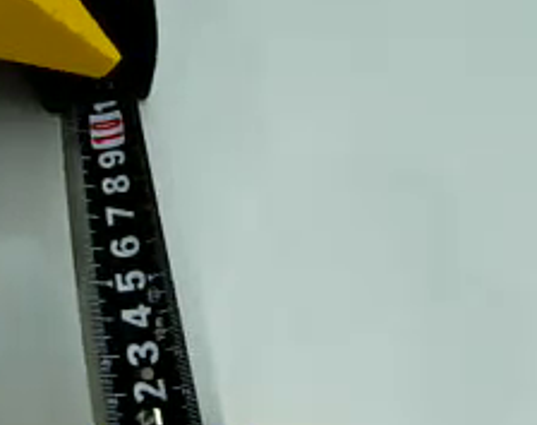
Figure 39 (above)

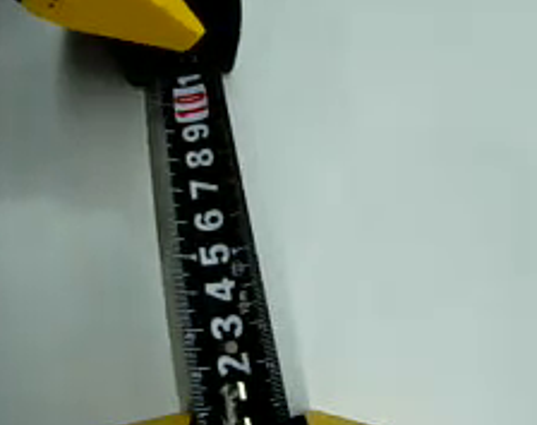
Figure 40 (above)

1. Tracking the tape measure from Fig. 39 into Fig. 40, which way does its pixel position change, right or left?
right
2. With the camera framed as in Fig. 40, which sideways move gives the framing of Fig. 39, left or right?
right
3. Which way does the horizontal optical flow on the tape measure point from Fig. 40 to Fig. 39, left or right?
left
